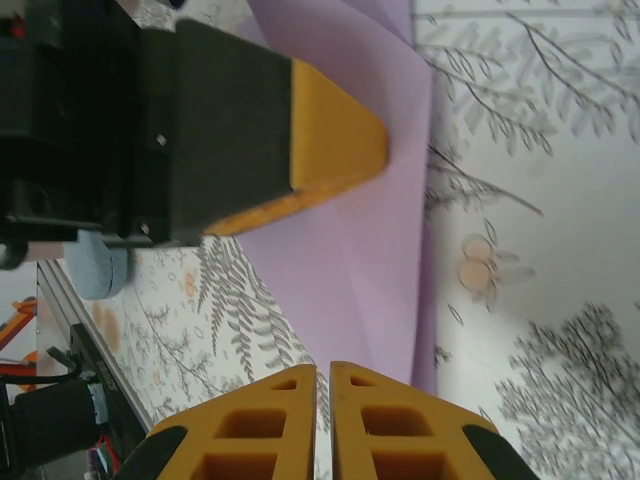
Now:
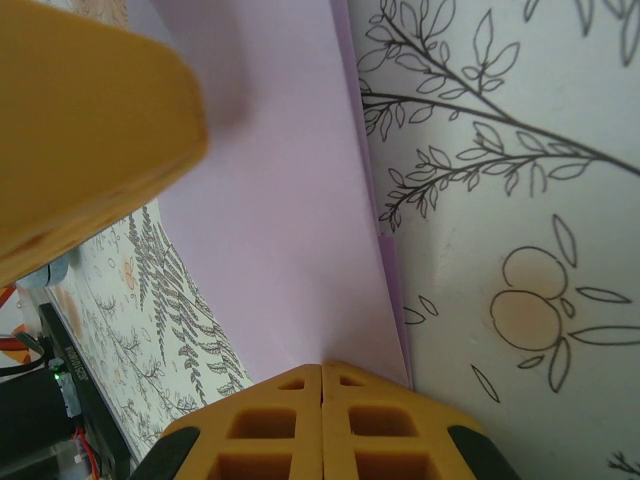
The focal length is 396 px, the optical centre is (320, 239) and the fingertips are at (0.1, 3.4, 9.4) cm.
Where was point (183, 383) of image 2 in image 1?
[232, 367]
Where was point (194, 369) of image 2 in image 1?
[245, 352]
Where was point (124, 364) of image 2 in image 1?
[167, 365]
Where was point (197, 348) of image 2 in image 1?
[251, 334]
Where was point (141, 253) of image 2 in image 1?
[207, 265]
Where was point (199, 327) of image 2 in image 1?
[255, 316]
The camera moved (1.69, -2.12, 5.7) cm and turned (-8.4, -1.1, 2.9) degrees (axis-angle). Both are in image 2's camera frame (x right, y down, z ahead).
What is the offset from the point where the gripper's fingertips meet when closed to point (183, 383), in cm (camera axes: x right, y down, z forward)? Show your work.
In image 1: (232, 367)
Lens distortion: small
Without the rotation = (232, 367) rotated by (8.4, 1.1, -2.9) degrees = (248, 309)
Parallax in y = 309 − 383 = -74 px
Pixels from centre = 309 − 239 = 70 px
Depth = (focal length × move down − pixels from centre × move ahead) ÷ parallax = (396 × (-2.12) − 70 × 5.7) ÷ (-74) = (-839.52 − 399) ÷ (-74) = -1238.52 ÷ (-74) = 16.7 cm
Right of the camera = (x − centre x) × depth ÷ focal length = (183 − 320) × 16.7 ÷ 396 = -5.8 cm
Down from the camera = (y − centre y) × depth ÷ focal length = (383 − 239) × 16.7 ÷ 396 = 6.1 cm
Offset = (right, down, depth) − fingertips = (-5.8, 6.1, 16.7) − (0.1, 3.4, 9.4) = (-5.9, 2.7, 7.3) cm
Between the fingers? no
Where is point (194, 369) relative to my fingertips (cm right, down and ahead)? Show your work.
In image 1: (245, 352)
Lens distortion: small
Without the rotation = (245, 352) rotated by (8.4, 1.1, -2.9) degrees = (259, 294)
Parallax in y = 294 − 369 = -75 px
Pixels from centre = 294 − 239 = 55 px
Depth = (focal length × move down − pixels from centre × move ahead) ÷ parallax = (396 × (-2.12) − 55 × 5.7) ÷ (-75) = (-839.52 − 313.5) ÷ (-75) = -1153.02 ÷ (-75) = 15.4 cm
Right of the camera = (x − centre x) × depth ÷ focal length = (194 − 320) × 15.4 ÷ 396 = -4.9 cm
Down from the camera = (y − centre y) × depth ÷ focal length = (369 − 239) × 15.4 ÷ 396 = 5.1 cm
Offset = (right, down, depth) − fingertips = (-4.9, 5.1, 15.4) − (0.1, 3.4, 9.4) = (-5.0, 1.7, 6.0) cm
Between the fingers? no
